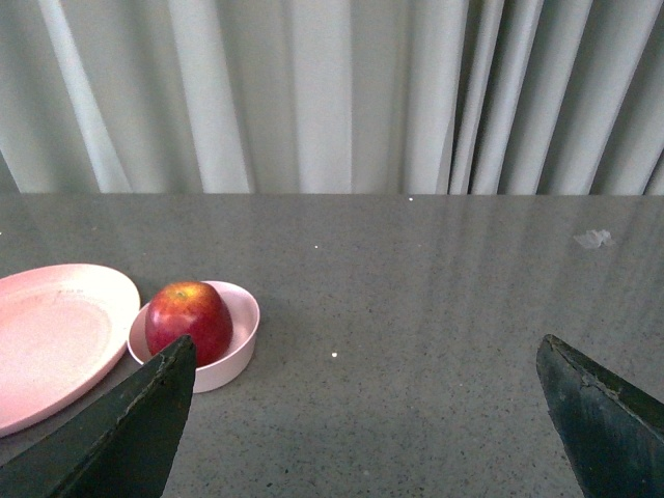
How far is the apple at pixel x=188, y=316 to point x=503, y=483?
approx 27.7 cm
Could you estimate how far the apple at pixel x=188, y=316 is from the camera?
Close to 35.0 cm.
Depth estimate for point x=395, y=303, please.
The depth is 46.9 cm.
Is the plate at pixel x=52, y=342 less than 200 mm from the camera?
No
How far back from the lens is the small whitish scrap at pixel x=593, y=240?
Looks like 59.0 cm.
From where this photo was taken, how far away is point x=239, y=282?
The depth is 50.3 cm.
